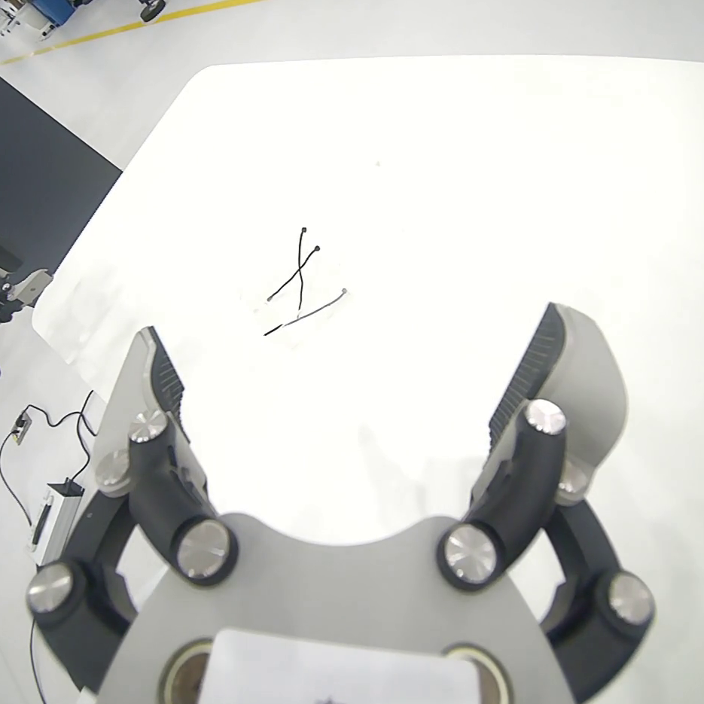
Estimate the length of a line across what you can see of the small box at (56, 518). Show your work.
Real size: about 33.6 cm
Endpoints: (38, 566), (72, 479)
Size in the image = sqrt((72 - 38)^2 + (566 - 479)^2) = 93 px
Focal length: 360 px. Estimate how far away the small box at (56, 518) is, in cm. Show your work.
Depth = focal length * real size / size in the image = 360 * 33.6 / 93 = 130.1 cm
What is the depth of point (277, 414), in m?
0.361
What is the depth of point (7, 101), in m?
1.196
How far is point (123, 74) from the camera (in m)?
2.783
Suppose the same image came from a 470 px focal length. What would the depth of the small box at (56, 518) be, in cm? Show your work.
Depth = focal length * real size / size in the image = 470 * 33.6 / 93 = 169.8 cm
